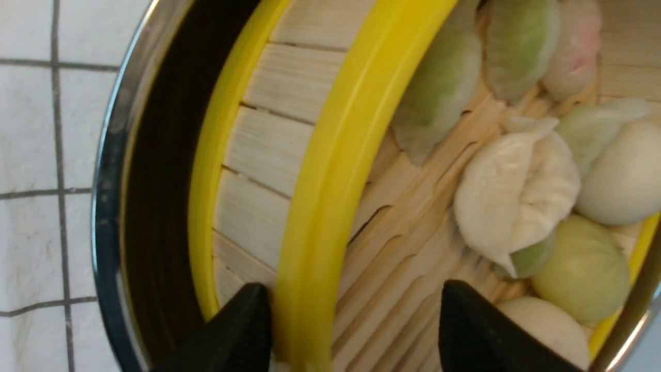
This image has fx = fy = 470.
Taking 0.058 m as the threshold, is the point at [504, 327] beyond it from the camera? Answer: Yes.
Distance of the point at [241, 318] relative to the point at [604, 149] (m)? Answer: Around 0.168 m.
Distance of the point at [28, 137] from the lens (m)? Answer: Around 0.171 m.
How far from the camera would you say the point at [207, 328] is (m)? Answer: Around 0.091 m.
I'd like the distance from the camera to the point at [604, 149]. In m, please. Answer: Around 0.194 m.
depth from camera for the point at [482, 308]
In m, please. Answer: Around 0.099 m.
